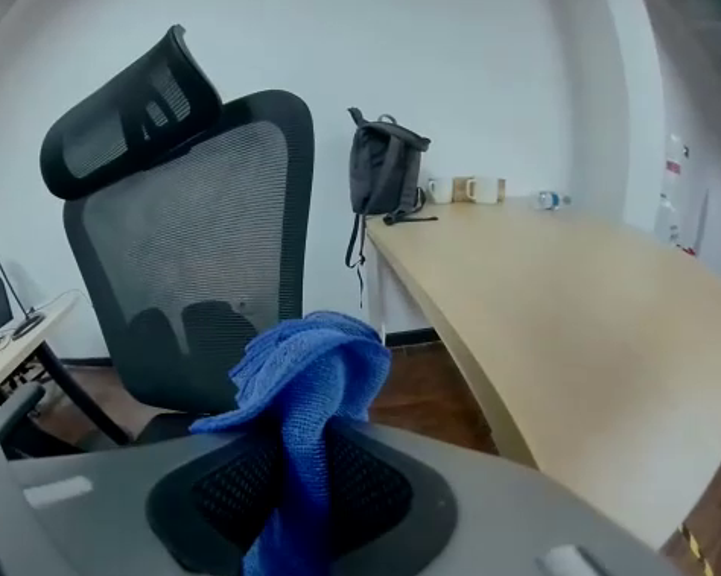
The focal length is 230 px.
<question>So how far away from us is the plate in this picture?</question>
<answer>No plate in this image.</answer>
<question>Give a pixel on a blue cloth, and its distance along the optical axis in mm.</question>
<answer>(304, 424), 87 millimeters</answer>
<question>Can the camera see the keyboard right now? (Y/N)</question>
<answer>N.</answer>
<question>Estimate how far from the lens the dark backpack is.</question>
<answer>645 millimeters.</answer>
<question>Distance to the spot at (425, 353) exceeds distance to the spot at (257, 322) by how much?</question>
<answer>839 millimeters.</answer>
